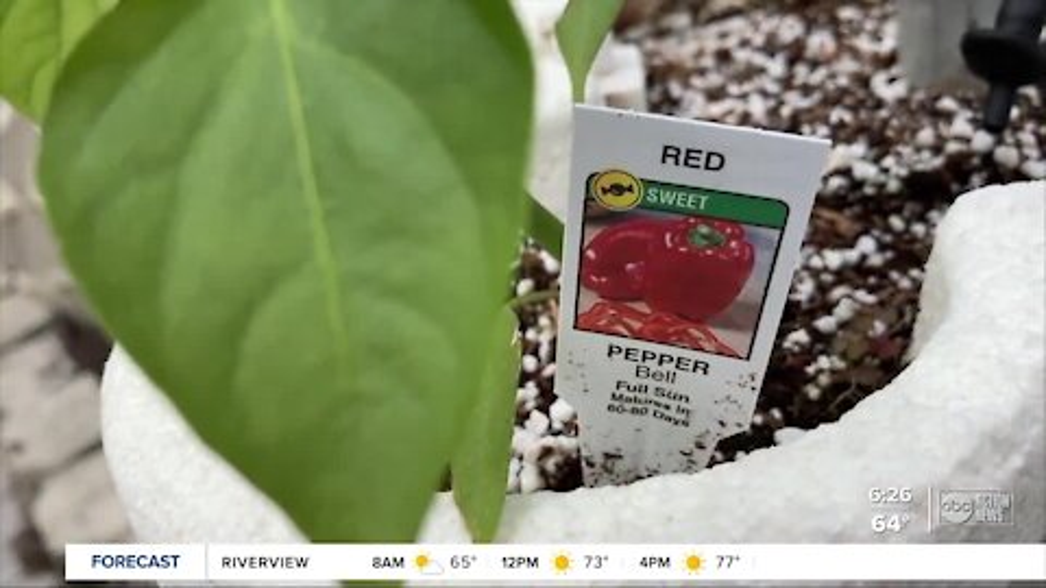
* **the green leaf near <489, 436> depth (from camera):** 36.5 cm.
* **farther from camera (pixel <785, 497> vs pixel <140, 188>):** Pixel <785, 497>.
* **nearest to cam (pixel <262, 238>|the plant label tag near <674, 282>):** Pixel <262, 238>.
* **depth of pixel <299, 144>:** 29.8 cm.
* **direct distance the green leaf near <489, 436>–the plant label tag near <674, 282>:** 4.7 cm.
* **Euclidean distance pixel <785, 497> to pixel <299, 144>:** 12.1 cm.
